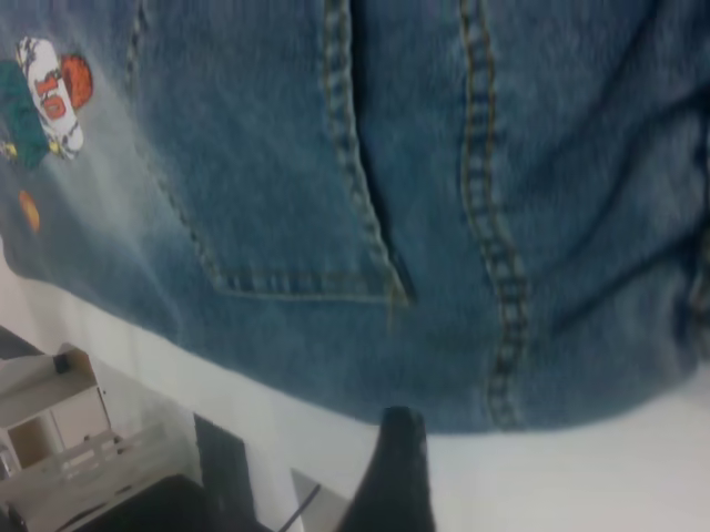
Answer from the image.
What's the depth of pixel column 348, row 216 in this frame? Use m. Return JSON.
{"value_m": 0.202}

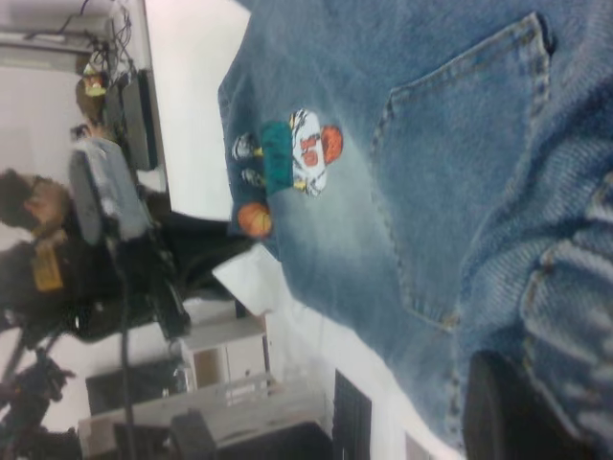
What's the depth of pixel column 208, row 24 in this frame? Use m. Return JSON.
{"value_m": 0.567}

